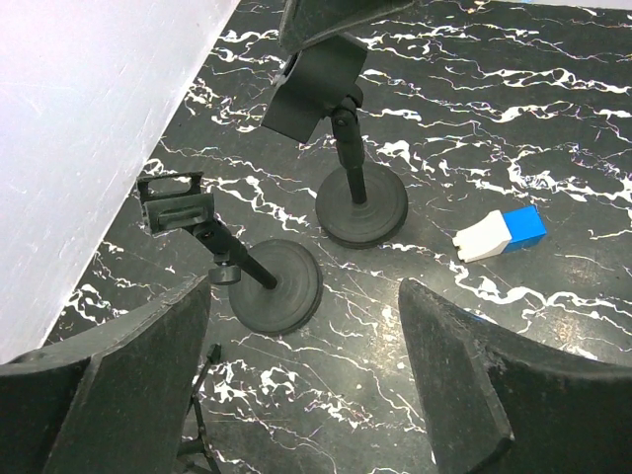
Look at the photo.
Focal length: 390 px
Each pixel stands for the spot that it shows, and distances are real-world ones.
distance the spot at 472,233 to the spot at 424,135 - 15.0cm.
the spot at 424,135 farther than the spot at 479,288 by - 7.7cm.
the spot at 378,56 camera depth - 54.6cm.
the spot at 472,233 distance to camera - 40.6cm.
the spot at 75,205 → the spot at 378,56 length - 46.5cm.
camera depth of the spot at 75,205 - 51.2cm.
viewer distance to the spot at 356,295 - 43.9cm.
